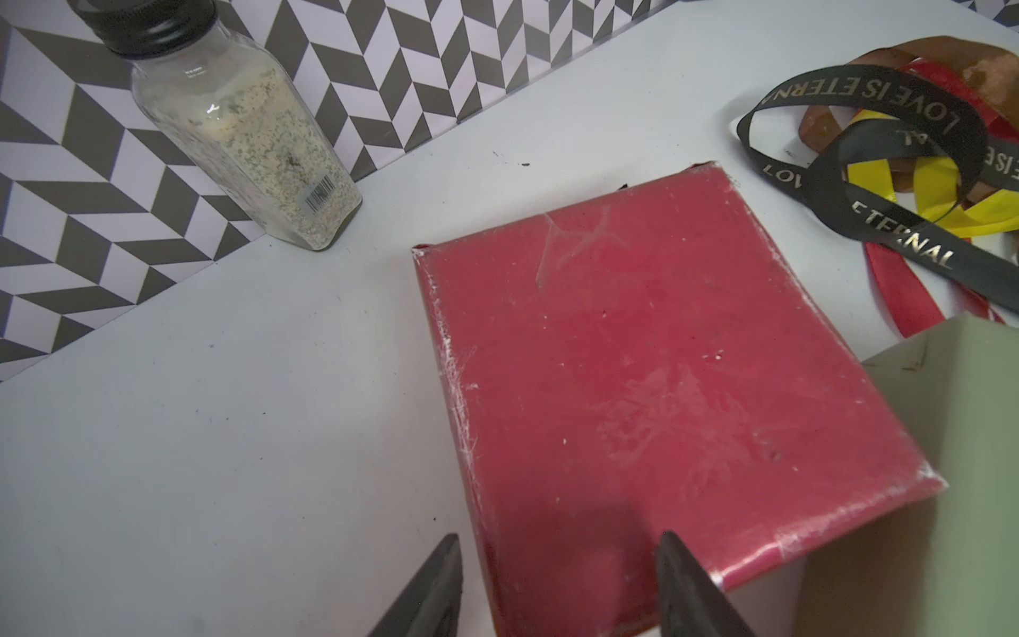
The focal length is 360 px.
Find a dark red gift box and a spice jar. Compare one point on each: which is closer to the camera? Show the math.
Dark red gift box: at (659, 394), depth: about 11.5 cm
Spice jar: at (214, 91), depth: about 16.3 cm
Comparison: 11.5 < 16.3
Answer: dark red gift box
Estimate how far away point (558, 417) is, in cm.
11.3
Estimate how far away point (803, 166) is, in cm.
25.2
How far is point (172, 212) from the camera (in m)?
0.217
